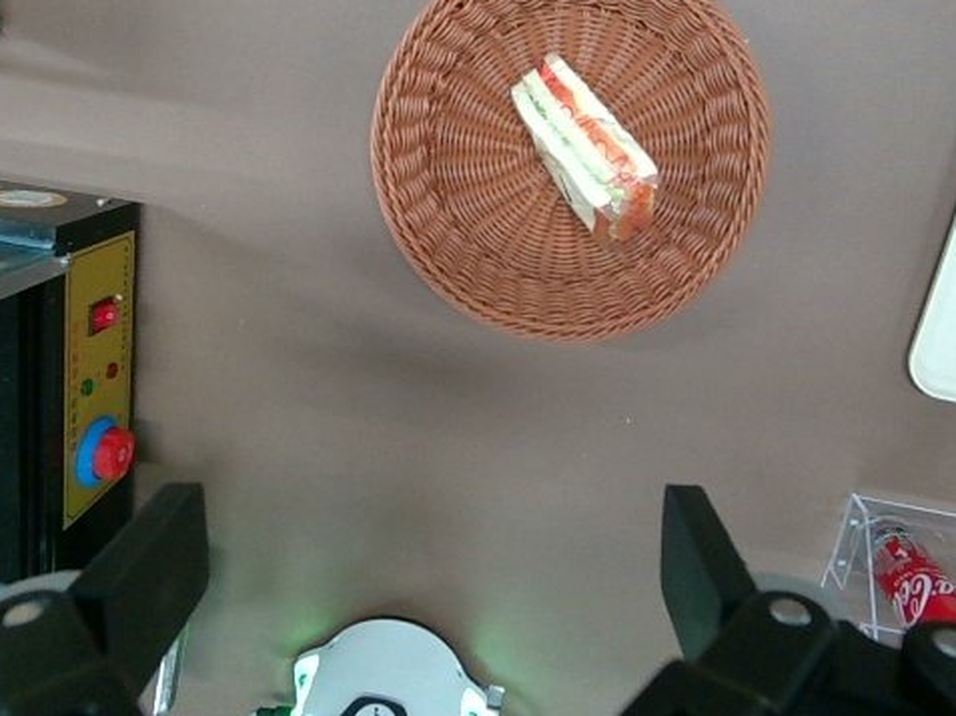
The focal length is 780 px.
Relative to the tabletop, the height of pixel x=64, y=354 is 0.112 meters.
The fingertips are 0.486 meters off the tabletop.
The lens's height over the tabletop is 0.633 meters.
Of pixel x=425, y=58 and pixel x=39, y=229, pixel x=39, y=229 is higher.
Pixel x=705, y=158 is 0.019 meters above the tabletop.
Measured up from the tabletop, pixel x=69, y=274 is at 0.105 meters.
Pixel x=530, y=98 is 0.041 meters above the tabletop.
